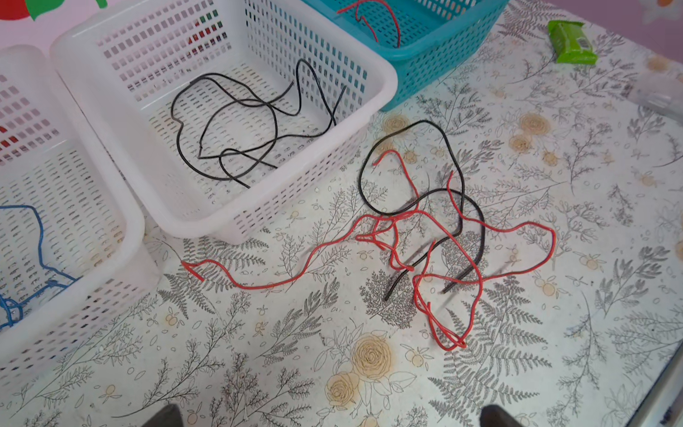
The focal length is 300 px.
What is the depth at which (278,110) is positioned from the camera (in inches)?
17.11

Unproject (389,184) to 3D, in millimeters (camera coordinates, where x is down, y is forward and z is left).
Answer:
(-31, 378, -58)

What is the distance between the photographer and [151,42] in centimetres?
41.1

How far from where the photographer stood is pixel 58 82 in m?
0.35

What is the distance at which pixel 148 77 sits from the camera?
0.42 m

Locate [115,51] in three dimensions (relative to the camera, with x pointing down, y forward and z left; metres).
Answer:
(-0.185, 0.389, 0.278)

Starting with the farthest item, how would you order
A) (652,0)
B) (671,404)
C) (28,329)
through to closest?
(652,0)
(671,404)
(28,329)

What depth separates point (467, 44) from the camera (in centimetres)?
43.4

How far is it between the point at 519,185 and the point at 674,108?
0.746 ft

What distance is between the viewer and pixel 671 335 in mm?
282

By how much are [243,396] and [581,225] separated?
0.39m

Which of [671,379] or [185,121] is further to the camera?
[185,121]

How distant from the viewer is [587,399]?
259mm

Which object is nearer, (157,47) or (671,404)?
(671,404)

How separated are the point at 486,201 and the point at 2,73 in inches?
22.77

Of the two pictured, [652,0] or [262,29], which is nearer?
[262,29]

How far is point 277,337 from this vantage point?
29.6cm

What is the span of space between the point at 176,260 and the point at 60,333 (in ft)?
0.38

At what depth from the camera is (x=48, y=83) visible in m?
0.35

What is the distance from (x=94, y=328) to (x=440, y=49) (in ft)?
1.56

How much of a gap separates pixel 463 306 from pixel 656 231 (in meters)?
0.23

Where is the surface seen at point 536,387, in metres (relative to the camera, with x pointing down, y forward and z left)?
(0.148, 0.265, -0.176)

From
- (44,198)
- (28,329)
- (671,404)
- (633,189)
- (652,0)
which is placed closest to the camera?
(28,329)
